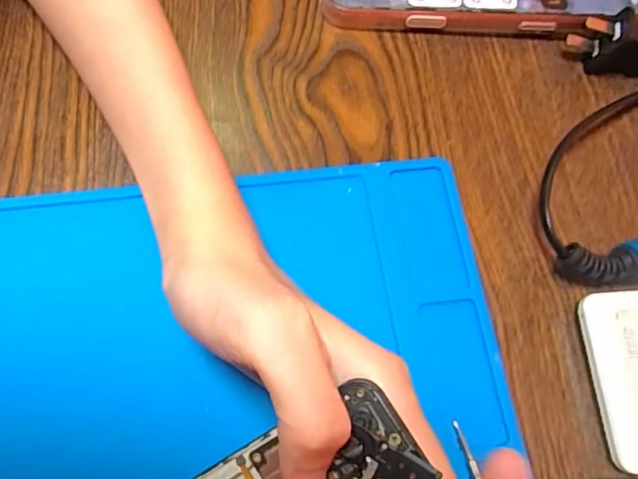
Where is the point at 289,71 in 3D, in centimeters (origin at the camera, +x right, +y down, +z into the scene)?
(-1.6, -8.5, 27.6)

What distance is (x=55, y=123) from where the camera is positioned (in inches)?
9.77

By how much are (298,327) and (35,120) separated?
18.6 cm

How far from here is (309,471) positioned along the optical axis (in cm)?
14.1

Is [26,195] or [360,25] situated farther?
[360,25]

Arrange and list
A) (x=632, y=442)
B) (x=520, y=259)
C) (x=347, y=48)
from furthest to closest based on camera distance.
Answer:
(x=347, y=48)
(x=520, y=259)
(x=632, y=442)

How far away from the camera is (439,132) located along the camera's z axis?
275mm

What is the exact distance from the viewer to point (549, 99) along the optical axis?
289mm

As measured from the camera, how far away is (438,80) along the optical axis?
285mm

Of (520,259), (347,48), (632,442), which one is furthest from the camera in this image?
(347,48)

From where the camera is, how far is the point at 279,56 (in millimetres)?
278

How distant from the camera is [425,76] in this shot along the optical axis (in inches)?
11.23

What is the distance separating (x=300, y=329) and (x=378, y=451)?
0.131ft

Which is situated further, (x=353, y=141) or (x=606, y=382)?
(x=353, y=141)

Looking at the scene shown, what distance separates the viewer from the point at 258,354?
141mm

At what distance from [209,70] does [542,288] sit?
0.19 metres

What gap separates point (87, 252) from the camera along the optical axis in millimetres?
230

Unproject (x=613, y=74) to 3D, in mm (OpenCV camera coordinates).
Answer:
(147, -83, 299)

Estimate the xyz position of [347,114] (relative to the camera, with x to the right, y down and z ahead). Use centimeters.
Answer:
(1.3, -6.1, 27.0)

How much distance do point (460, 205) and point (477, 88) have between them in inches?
2.62

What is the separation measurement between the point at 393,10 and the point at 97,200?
0.576 feet

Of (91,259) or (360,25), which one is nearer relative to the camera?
(91,259)

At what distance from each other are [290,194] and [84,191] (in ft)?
0.31
